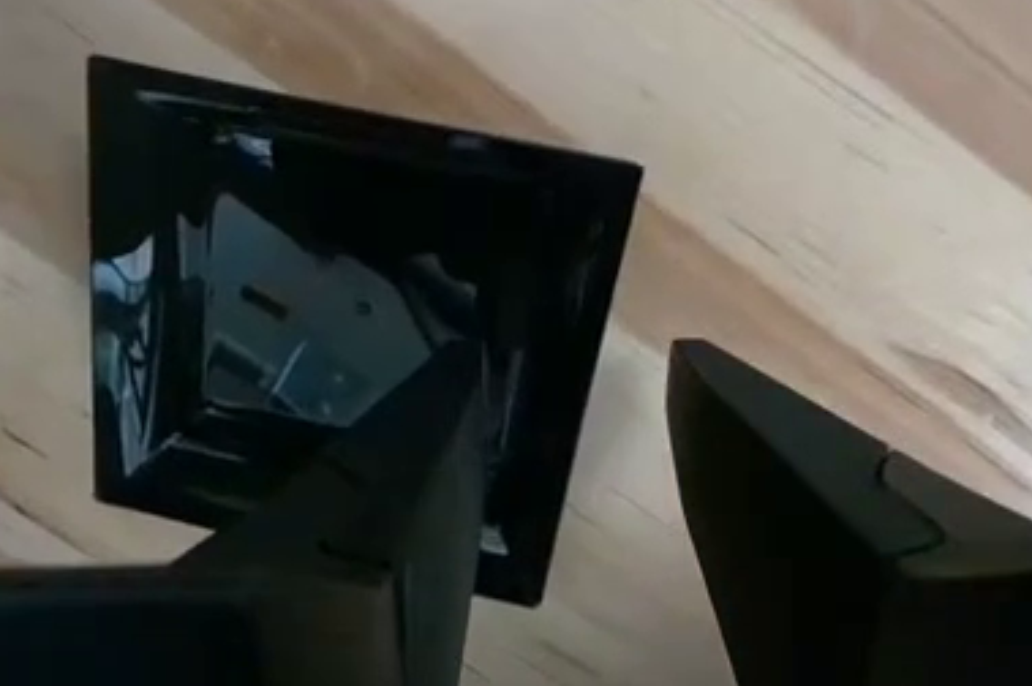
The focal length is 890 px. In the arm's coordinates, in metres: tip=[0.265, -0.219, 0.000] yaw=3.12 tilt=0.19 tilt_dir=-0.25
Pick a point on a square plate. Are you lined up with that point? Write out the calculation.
Square plate: pixel (330, 319)
Going straight down, the gripper lands at: (597, 345)
Gap right in the image ≈ -0.036 m
Gap up in the image ≈ 0.002 m
Image right, in the arm's axes = (cos(yaw), sin(yaw)) = (cos(3.12), sin(3.12)) = (-1.000, 0.022)
Image up, in the arm's axes = (-sin(yaw), cos(yaw)) = (-0.022, -1.000)
Move = gap right × image right + gap up × image up = -0.036 × (-1.000, 0.022) + 0.002 × (-0.022, -1.000) = (0.036, -0.003) m
New position = tip + move = (0.265, -0.219) + (0.036, -0.003) = (0.301, -0.222) m
Length of the move = √(0.036² + (-0.003)²) = 0.036 m
Lined up (within 0.02 m)? 0.036 ≥ 0.02, so no
